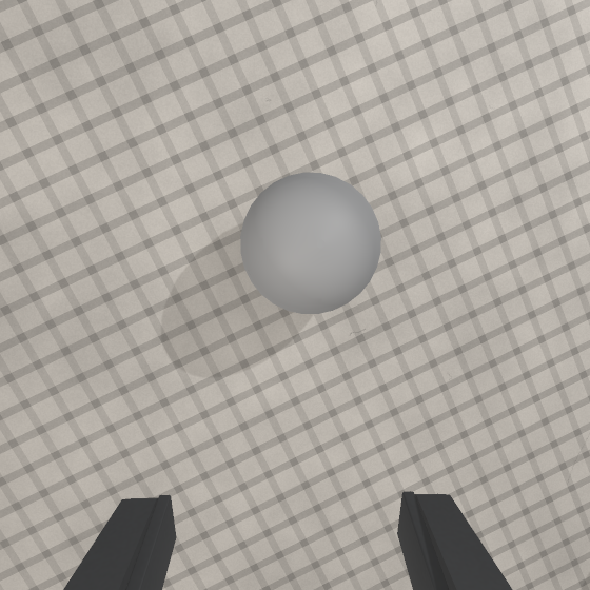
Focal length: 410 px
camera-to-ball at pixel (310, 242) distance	0.140 m
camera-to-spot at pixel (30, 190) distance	0.183 m
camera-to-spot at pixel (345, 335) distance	0.203 m
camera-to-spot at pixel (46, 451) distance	0.197 m
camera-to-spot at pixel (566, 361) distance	0.216 m
